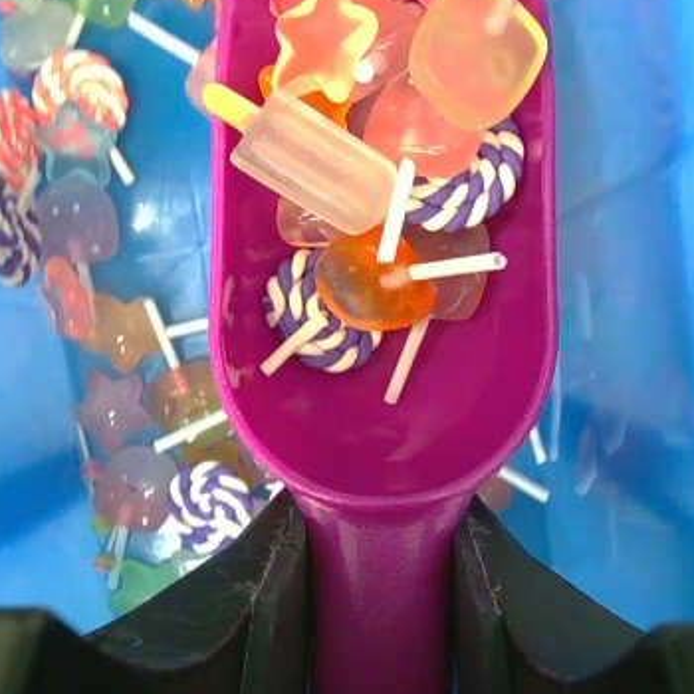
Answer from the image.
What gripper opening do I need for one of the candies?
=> 19 millimeters
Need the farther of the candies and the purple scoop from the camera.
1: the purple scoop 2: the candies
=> 2: the candies
